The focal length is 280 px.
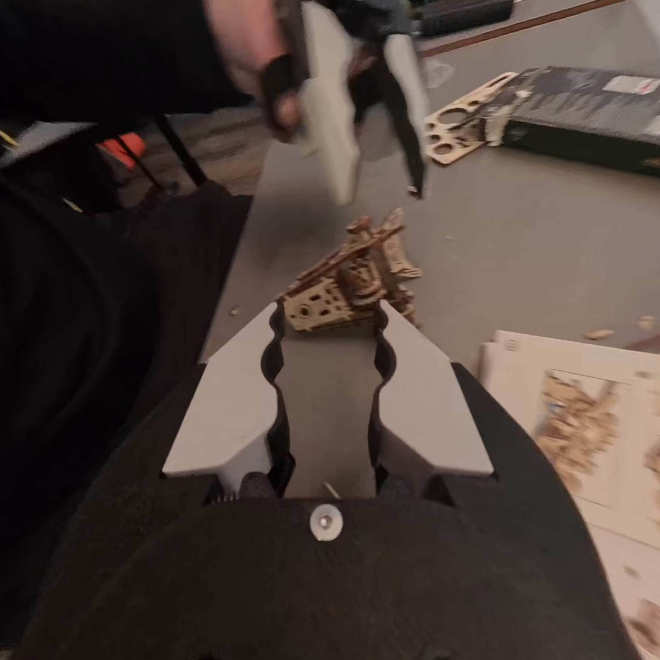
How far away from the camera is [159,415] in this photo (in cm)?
7.3

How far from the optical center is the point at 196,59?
21.3 centimetres

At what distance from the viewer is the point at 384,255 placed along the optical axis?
0.168 m

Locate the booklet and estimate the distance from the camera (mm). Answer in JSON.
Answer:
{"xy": [572, 411], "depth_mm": 145}

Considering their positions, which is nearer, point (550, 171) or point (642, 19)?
point (550, 171)

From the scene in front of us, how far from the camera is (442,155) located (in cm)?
30.0

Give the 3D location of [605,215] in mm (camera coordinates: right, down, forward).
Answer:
(213, -89, 216)

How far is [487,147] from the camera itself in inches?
11.32

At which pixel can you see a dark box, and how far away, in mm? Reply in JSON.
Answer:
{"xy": [590, 116], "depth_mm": 234}

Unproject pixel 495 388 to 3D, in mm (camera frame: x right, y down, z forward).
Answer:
(94, 34, 159)

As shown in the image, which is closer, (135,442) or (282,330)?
(135,442)

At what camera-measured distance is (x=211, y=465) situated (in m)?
0.062

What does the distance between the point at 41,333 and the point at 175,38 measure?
9.05 inches

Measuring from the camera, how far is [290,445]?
0.616 ft

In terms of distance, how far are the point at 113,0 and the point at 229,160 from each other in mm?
2026

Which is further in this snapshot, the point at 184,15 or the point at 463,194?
the point at 463,194

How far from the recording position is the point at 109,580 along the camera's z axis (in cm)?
4.5

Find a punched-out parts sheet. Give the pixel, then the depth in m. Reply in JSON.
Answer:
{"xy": [461, 124], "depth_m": 0.314}

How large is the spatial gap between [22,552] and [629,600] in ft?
1.154

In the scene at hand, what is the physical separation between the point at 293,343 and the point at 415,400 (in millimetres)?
159

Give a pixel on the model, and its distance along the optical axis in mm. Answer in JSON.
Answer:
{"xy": [350, 289], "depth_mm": 180}
